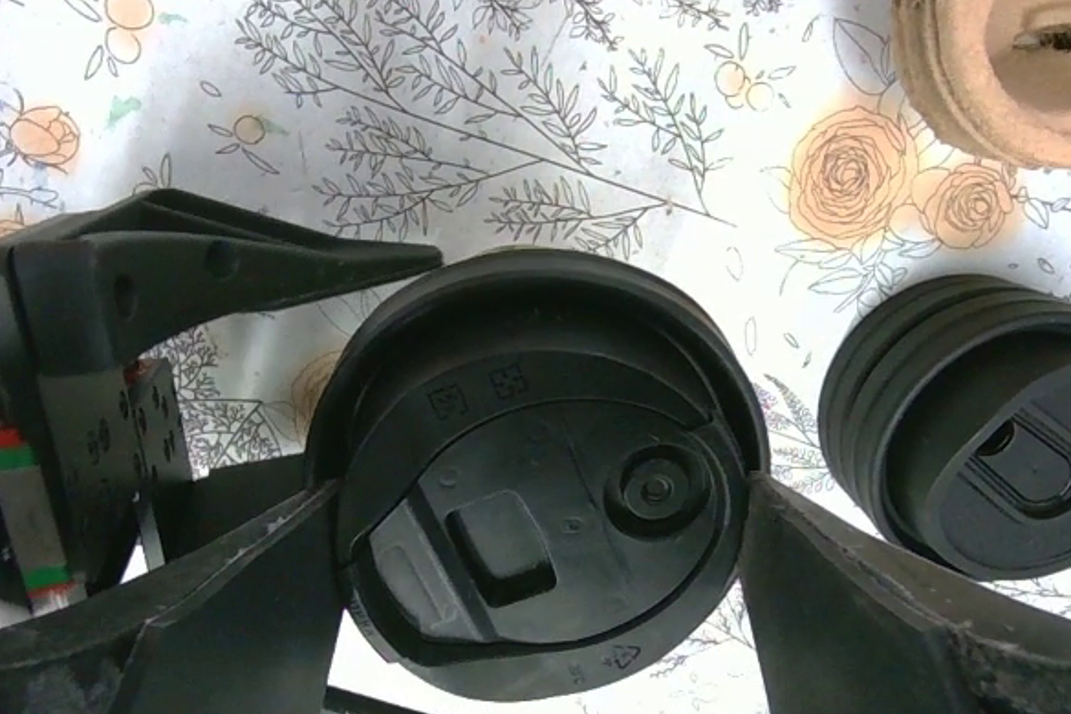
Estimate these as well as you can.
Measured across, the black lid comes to 0.077 metres.
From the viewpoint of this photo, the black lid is 0.126 metres away.
